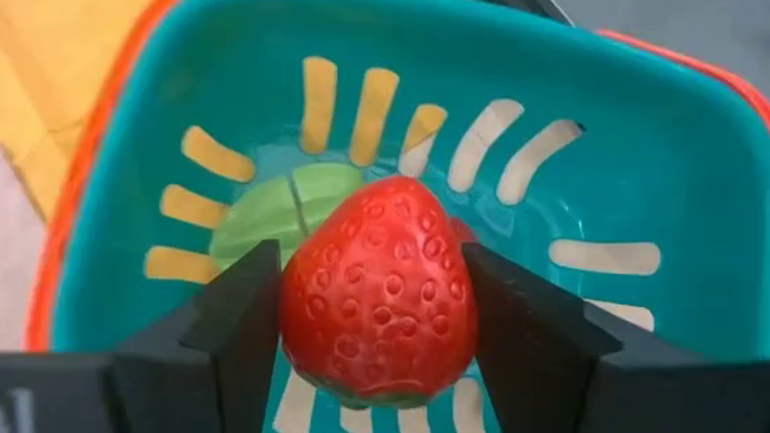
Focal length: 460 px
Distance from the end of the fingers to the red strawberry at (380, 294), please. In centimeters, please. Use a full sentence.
The distance from the fingertips to the red strawberry at (380, 294) is 2.2 centimeters.
